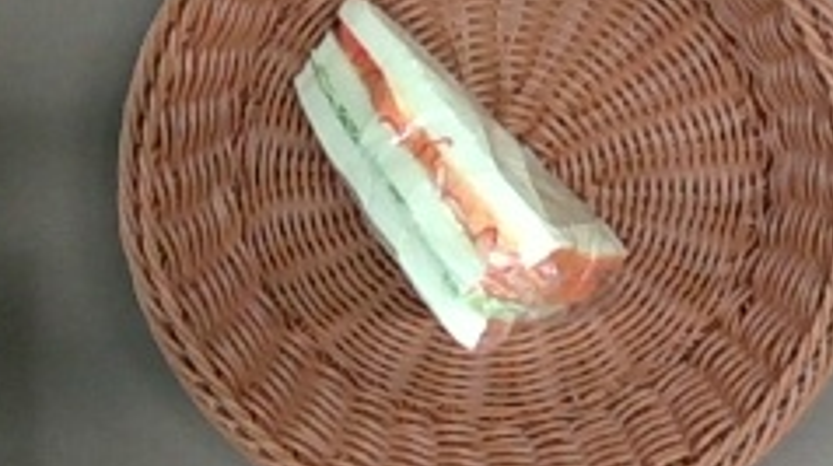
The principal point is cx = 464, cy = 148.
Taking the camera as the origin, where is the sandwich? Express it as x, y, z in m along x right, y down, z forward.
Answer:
(-0.004, 0.011, 0.469)
